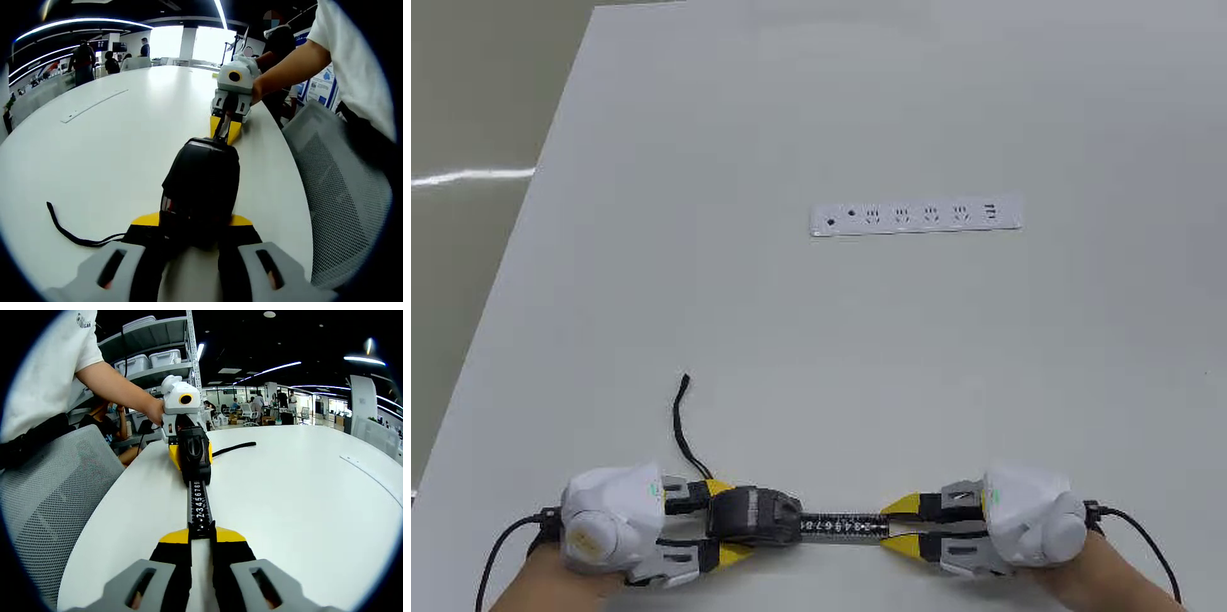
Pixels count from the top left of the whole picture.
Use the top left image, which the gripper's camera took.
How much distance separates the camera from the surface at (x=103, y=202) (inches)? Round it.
5 in
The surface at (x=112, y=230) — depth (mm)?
97 mm
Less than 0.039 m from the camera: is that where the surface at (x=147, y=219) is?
No
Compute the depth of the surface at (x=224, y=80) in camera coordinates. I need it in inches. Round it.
10 in
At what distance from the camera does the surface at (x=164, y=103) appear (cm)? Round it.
34 cm
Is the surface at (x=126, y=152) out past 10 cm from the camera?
Yes
